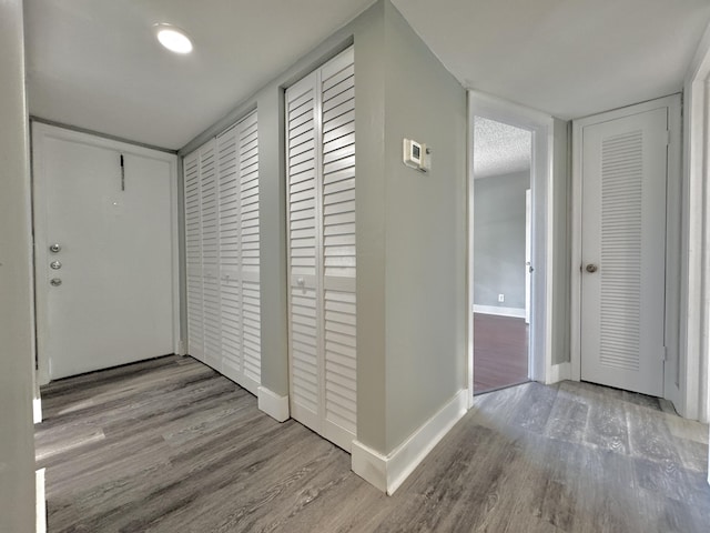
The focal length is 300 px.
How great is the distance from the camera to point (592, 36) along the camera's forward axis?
4.66 ft

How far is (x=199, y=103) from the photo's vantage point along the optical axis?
2.08 m

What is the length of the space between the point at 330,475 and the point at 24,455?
113 centimetres

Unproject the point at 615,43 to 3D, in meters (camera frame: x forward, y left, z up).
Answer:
(1.48, -1.27, 1.08)

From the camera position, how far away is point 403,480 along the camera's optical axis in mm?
1328

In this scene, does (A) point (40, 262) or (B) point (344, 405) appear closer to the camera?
(B) point (344, 405)

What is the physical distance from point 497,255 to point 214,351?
14.6 ft

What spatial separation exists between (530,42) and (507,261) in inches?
157

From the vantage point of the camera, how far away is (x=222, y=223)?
95.7 inches

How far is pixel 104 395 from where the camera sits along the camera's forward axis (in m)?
2.17

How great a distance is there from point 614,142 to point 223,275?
3.09 metres

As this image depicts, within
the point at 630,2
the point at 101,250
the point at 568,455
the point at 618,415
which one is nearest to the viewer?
the point at 630,2

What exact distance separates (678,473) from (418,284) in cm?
141

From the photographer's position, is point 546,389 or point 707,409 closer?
point 707,409

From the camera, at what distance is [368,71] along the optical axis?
50.3 inches

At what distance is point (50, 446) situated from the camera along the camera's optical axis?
1591mm

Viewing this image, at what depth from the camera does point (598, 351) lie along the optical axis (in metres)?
2.28

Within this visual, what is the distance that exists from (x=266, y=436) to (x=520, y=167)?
4.72 meters

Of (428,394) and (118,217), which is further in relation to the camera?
(118,217)

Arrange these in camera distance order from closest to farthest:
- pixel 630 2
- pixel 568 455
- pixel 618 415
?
pixel 630 2 < pixel 568 455 < pixel 618 415

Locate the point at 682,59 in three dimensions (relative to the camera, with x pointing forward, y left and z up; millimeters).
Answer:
(1608, -1739, 1098)

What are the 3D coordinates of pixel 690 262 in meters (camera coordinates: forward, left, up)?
(1.77, -1.96, 0.02)

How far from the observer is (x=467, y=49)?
1.52 metres
